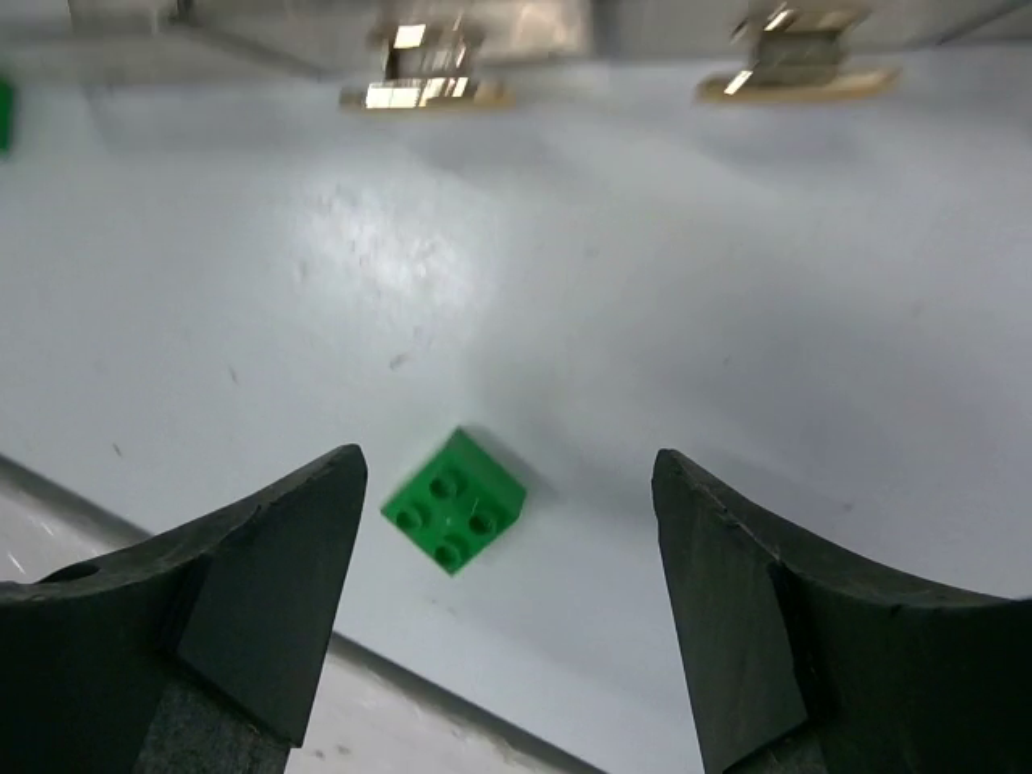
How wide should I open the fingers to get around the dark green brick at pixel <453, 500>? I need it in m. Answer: 0.036 metres.
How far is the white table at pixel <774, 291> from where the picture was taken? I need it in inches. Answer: 7.1 inches.
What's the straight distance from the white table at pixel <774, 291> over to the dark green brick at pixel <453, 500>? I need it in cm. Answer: 11.2 centimetres.
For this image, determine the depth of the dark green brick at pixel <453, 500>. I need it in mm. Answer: 192 millimetres.
